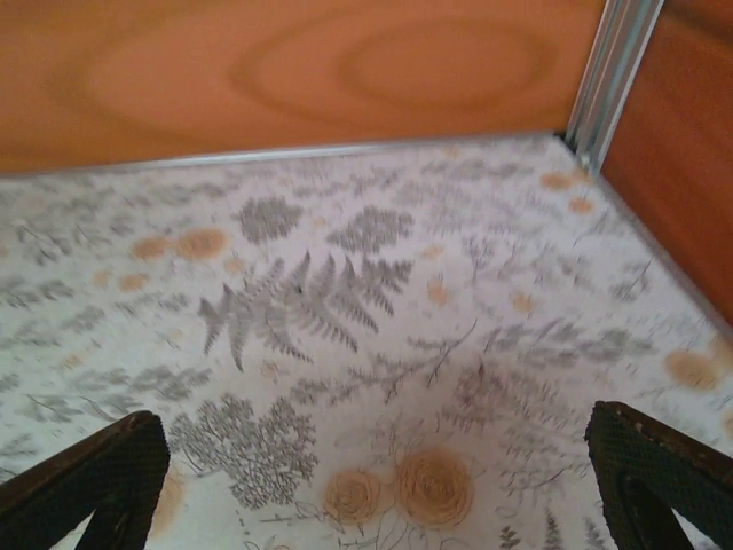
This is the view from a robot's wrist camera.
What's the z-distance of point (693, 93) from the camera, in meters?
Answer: Looks like 0.358 meters.
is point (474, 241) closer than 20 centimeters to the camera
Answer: no
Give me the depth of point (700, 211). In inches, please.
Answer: Depth: 14.0 inches.
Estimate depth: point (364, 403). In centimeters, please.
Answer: It's 25.6 centimeters away.
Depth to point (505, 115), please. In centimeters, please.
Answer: Around 49.2 centimeters.
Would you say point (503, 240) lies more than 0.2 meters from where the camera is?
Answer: yes
